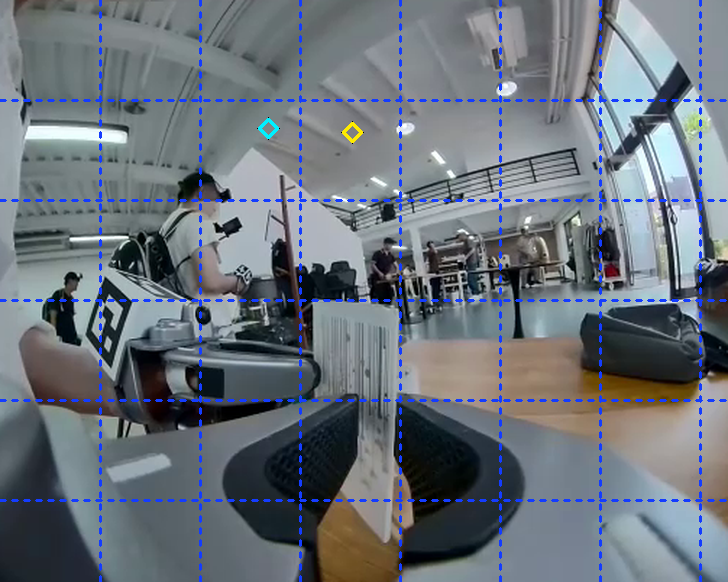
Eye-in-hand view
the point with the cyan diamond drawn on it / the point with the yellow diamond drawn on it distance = 4.0 m.
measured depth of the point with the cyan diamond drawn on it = 1.7 m.
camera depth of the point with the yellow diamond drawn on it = 4.8 m.
